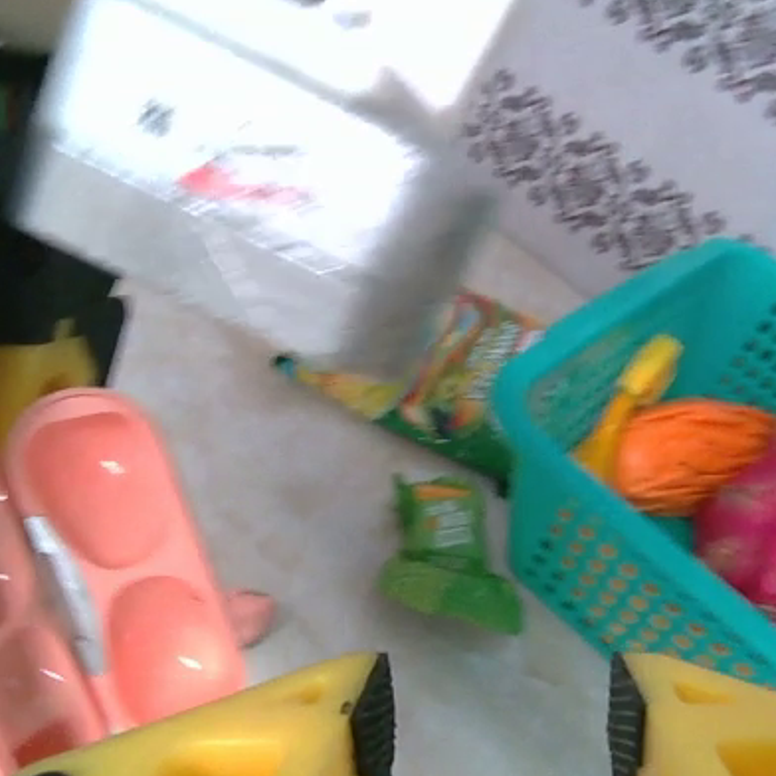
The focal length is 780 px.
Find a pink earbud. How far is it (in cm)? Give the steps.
Location: (250, 612)
Opposite edges: (246, 591), (262, 638)
Size in pixels = √((262 − 246)² + (638 − 591)²) = 50 px
Actual size ≈ 1.9 cm
Depth = focal length × actual size / size in pixels = 780 × 1.9 / 50 = 29.6 cm
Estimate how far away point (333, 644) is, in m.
0.31
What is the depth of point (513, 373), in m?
0.30
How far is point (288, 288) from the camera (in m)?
0.07
